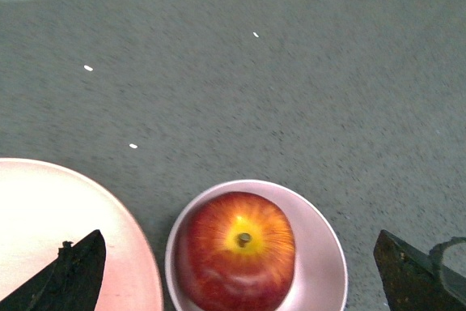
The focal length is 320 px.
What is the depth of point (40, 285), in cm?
7.4
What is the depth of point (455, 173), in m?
0.337
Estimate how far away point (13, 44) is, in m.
0.333
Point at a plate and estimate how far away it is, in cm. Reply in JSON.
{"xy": [13, 227], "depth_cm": 23.7}
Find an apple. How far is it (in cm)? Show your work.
Location: (235, 256)
Edge pixels: (175, 256), (294, 256)
Apparent size = 294 - 175 = 119 px
Actual size ~ 7.0 cm
Depth = focal length * actual size / apparent size = 320 * 7.0 / 119 = 18.8 cm
